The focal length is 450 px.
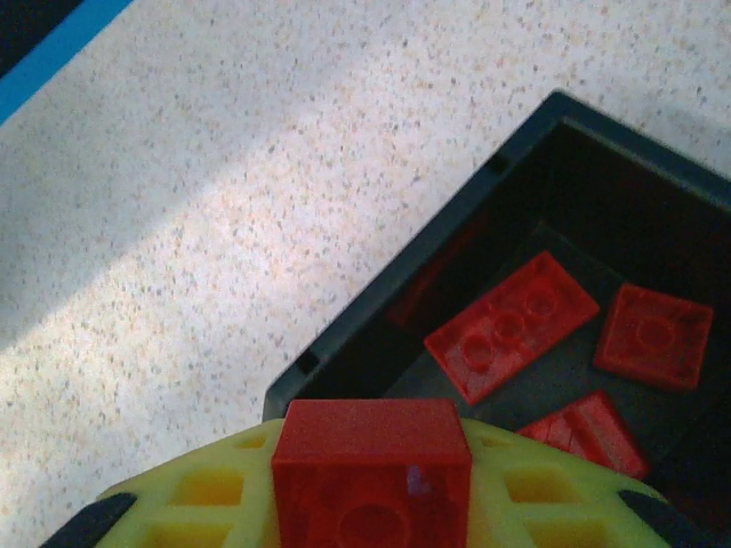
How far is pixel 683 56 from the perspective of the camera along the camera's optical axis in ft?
0.74

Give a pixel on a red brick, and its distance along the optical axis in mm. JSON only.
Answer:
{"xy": [371, 450], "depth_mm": 68}

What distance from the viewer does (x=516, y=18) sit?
10.23 inches

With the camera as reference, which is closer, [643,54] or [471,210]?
[471,210]

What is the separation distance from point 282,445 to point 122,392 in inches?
8.77

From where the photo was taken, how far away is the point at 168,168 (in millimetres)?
295

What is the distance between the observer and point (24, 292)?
0.29 metres

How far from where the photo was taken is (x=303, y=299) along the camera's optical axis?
0.782ft

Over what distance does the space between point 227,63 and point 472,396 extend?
27.7cm

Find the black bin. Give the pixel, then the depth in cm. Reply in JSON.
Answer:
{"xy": [394, 285], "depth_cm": 14.4}

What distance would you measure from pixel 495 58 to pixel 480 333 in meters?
0.17

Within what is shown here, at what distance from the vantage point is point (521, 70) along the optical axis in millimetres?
248

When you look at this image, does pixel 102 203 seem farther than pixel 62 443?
Yes

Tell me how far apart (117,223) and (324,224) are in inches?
5.81

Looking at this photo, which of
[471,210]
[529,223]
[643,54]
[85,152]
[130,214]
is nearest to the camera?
[471,210]

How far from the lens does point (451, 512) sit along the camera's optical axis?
68mm

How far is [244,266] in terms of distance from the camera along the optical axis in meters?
0.26

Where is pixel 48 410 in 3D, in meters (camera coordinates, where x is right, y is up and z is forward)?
(-0.187, -0.077, 0.259)

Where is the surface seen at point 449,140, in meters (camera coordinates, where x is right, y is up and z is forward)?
(0.045, 0.076, 0.245)
